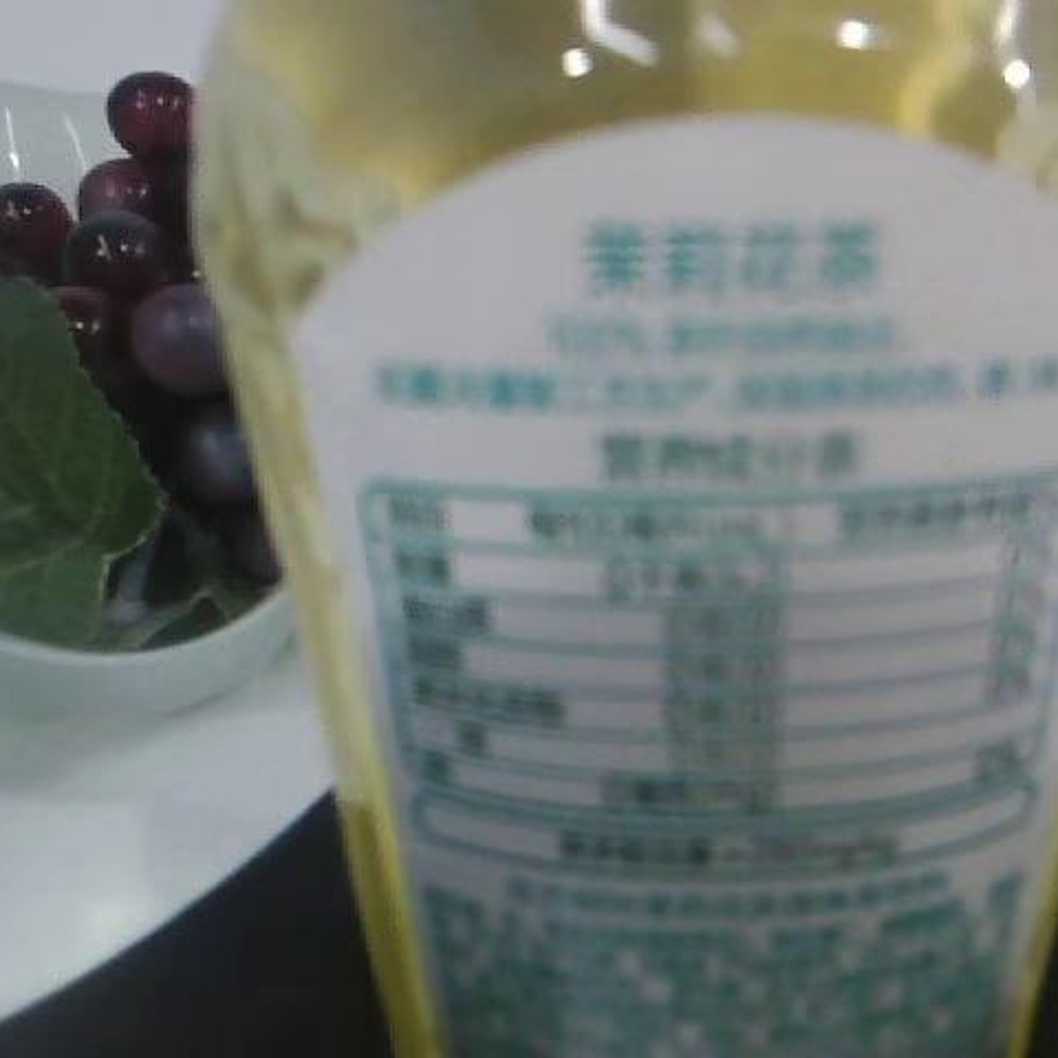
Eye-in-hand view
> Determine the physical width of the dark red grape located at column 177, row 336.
1.4 centimeters.
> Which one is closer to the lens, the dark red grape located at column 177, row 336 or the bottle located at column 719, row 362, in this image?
The bottle.
